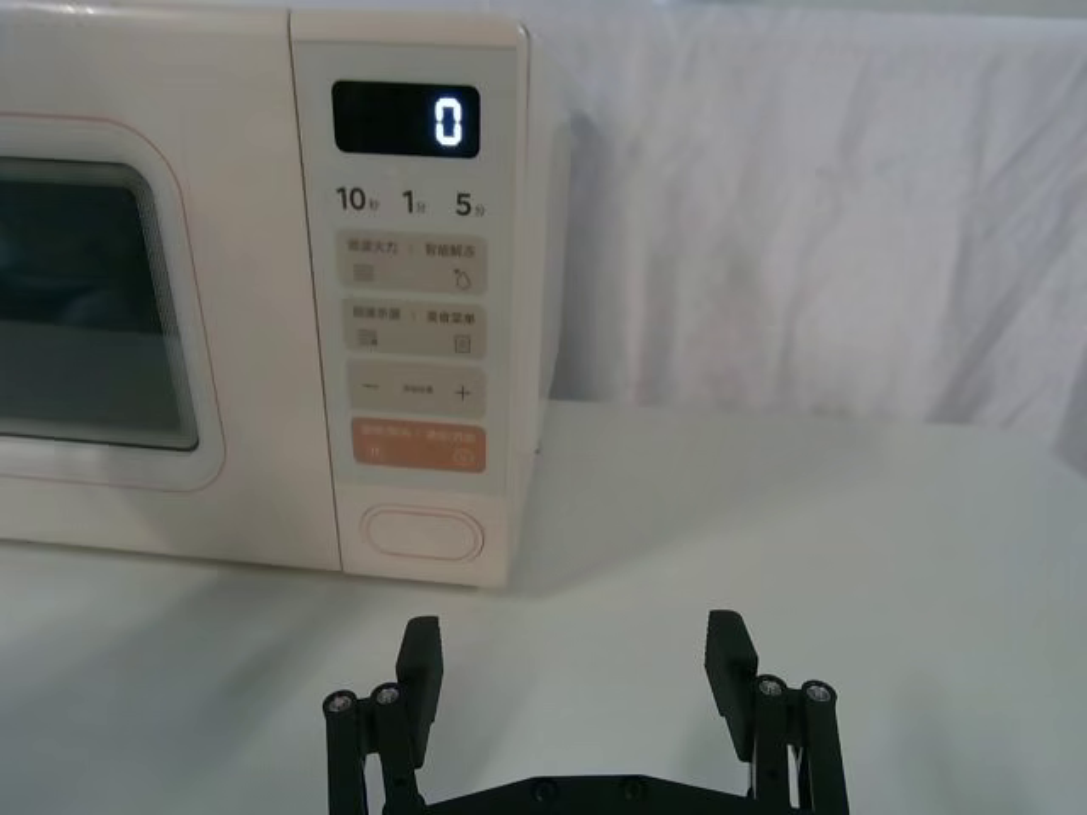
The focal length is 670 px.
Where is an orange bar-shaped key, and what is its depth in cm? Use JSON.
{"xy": [420, 449], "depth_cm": 28.8}
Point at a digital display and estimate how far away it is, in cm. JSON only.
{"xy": [403, 118], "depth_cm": 23.2}
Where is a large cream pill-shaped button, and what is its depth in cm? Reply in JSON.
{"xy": [420, 533], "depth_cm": 30.7}
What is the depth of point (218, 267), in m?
0.26
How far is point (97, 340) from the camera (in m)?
0.29
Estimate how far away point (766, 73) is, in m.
0.52
